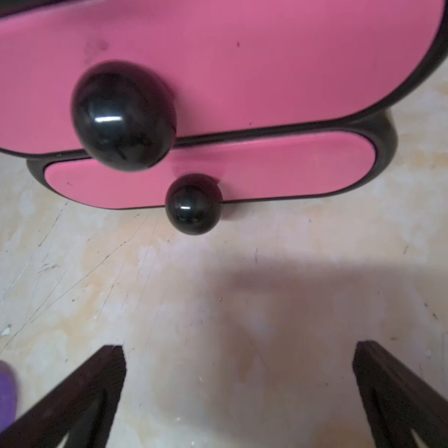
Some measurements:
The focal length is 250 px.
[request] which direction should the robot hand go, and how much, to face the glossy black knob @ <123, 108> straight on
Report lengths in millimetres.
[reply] 35 to the left and 82 up
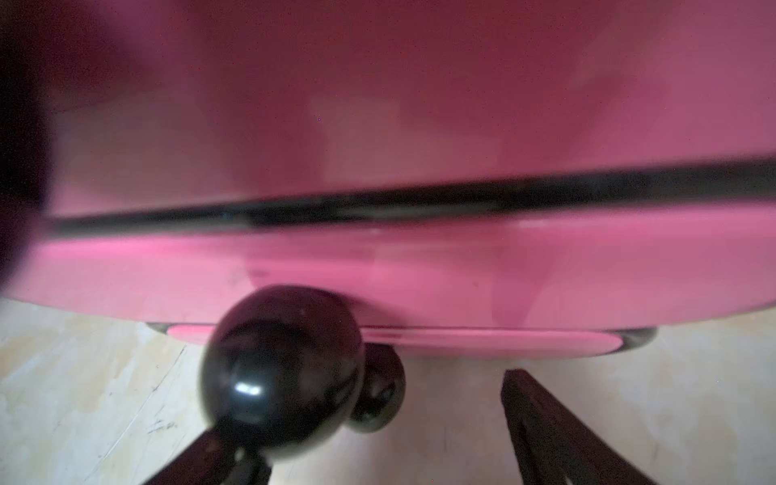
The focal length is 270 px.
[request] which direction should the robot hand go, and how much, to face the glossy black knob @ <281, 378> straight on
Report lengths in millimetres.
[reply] 20 to the left and 46 up
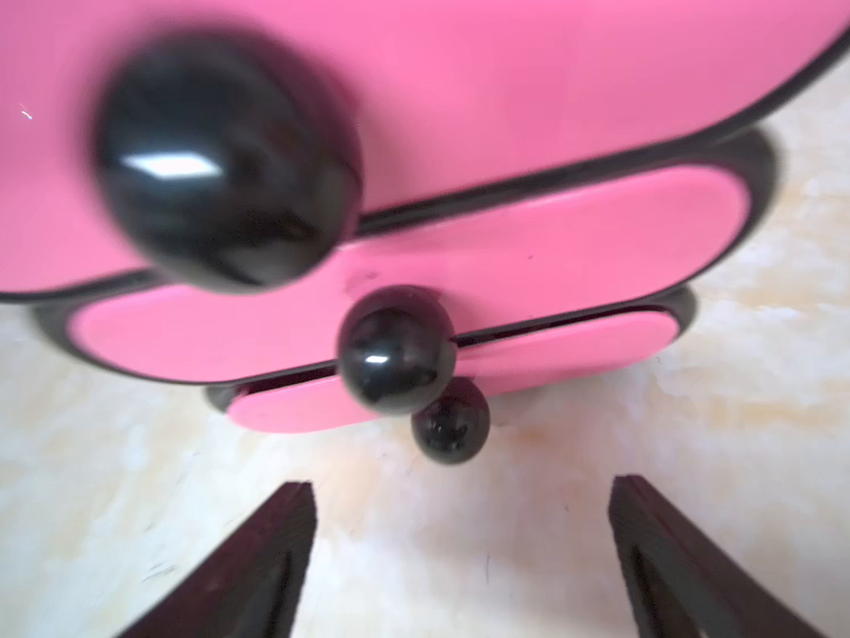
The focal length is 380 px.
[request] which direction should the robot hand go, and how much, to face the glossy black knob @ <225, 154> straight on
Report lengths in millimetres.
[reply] 30 to the left and 81 up
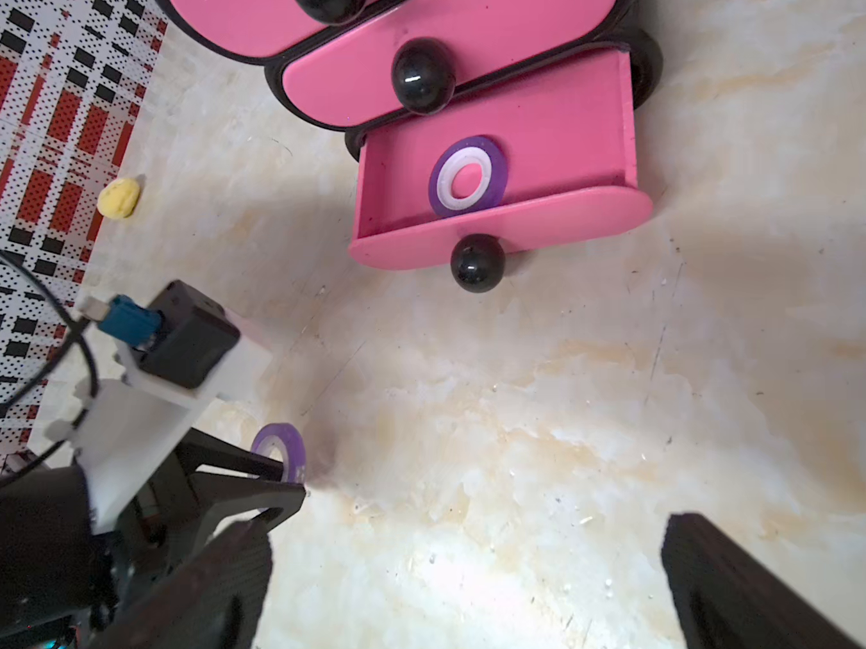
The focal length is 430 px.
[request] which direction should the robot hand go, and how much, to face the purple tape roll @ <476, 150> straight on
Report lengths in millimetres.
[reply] 8 to the right and 48 up
